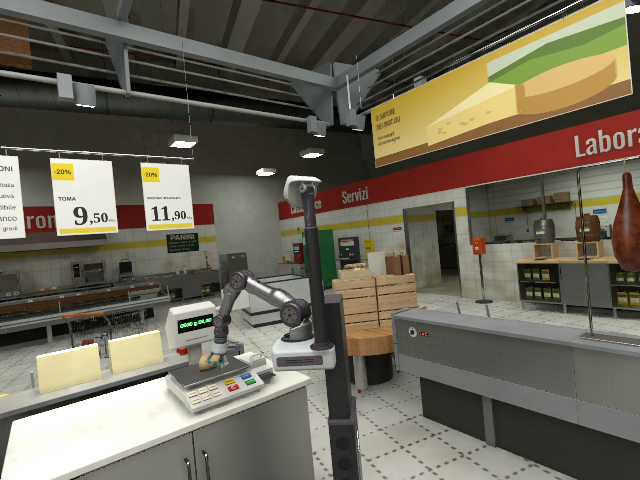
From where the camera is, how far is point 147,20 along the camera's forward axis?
8321 mm

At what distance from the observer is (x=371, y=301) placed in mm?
3722

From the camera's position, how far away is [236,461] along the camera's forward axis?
163.6 centimetres

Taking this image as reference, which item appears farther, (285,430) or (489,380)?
(489,380)

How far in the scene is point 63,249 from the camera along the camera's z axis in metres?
9.655

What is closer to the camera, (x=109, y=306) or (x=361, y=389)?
(x=361, y=389)

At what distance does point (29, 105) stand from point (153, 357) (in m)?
8.276

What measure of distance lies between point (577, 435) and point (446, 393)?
0.893 m

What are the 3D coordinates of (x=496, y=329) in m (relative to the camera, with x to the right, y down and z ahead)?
(1.203, 0.610, 2.444)

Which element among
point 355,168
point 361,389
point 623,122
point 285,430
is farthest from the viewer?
point 355,168

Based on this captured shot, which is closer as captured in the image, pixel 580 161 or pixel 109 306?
pixel 580 161

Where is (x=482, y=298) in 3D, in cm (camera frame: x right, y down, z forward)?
(331.6, 119.4, 731.5)

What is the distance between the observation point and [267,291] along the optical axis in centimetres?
152.9

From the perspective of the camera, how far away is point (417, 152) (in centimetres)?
249.9

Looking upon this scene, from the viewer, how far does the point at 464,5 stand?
224.9cm

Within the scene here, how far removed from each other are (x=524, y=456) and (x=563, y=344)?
2.980ft

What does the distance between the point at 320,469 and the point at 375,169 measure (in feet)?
48.143

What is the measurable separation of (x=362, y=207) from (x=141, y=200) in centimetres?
668.1

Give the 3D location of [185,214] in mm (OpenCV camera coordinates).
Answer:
(-877, -166, 2337)

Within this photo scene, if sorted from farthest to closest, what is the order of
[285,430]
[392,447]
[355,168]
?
[355,168] > [392,447] > [285,430]

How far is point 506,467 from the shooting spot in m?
2.352

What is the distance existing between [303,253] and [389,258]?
25.509 feet

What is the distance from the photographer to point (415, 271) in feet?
31.903
